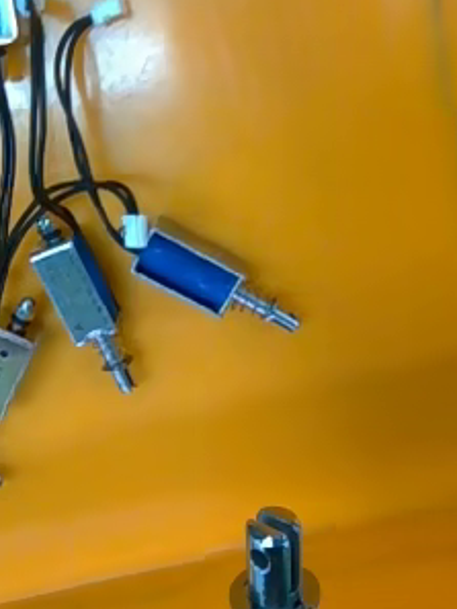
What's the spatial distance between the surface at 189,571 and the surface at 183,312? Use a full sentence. Between the surface at 189,571 and the surface at 183,312, the distance is 92 millimetres.
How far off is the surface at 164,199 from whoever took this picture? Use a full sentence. From where the picture was taken, the surface at 164,199 is about 239 millimetres away.
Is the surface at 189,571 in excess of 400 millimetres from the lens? no
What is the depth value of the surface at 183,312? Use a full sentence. The surface at 183,312 sits 250 millimetres from the camera.
